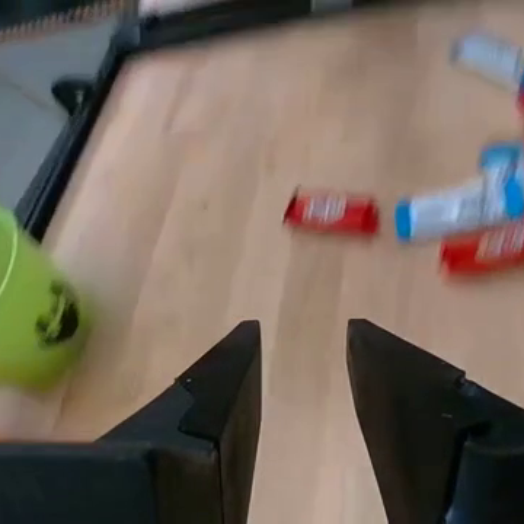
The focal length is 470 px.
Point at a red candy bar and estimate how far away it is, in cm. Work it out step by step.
Position in the image: (320, 211)
Endpoints: (287, 208), (377, 216)
Span in pixels = √((377 − 287)² + (216 − 208)²) = 90 px
Physical span ≈ 7.8 cm
Distance = focal length × physical span / span in pixels = 470 × 7.8 / 90 = 40.7 cm
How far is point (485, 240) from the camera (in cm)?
33.9
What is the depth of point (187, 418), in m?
0.06
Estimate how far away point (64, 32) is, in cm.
276.4
